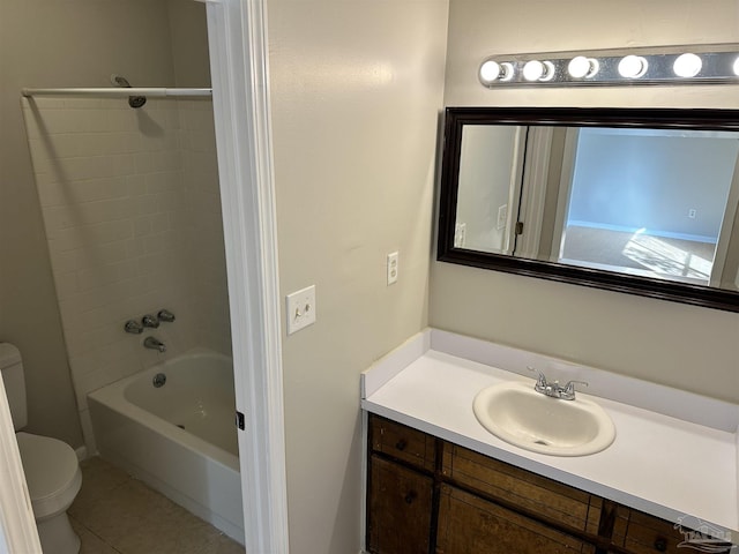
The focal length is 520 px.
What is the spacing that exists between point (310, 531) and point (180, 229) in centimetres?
183

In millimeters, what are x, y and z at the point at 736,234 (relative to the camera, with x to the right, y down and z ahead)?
(1088, -125, 1542)

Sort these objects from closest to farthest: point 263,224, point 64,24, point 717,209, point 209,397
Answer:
1. point 263,224
2. point 717,209
3. point 64,24
4. point 209,397

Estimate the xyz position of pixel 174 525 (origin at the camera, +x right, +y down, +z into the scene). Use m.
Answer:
(-0.87, 1.11, 2.31)

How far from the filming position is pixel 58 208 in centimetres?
235

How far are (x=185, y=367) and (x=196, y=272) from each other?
22.2 inches

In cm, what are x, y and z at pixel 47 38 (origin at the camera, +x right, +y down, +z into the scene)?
(-136, -101, 219)

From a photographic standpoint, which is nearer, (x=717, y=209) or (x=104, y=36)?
(x=717, y=209)

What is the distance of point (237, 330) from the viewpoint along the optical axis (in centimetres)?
137

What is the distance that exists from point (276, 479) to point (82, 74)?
2.00m

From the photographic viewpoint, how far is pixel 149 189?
2.70 metres

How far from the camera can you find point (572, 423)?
1.80 meters

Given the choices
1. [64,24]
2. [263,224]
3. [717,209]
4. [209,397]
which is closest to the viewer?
[263,224]

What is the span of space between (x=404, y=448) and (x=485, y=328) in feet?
1.91

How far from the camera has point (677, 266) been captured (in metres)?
1.64

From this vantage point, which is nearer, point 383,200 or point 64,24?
point 383,200

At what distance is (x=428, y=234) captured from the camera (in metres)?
2.05

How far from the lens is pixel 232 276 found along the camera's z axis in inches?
52.8

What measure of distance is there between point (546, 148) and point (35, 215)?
2146 millimetres

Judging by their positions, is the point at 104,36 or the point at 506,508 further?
the point at 104,36

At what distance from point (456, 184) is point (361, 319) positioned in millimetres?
643

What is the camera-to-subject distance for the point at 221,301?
2.97 metres

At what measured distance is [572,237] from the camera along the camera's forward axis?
178 centimetres
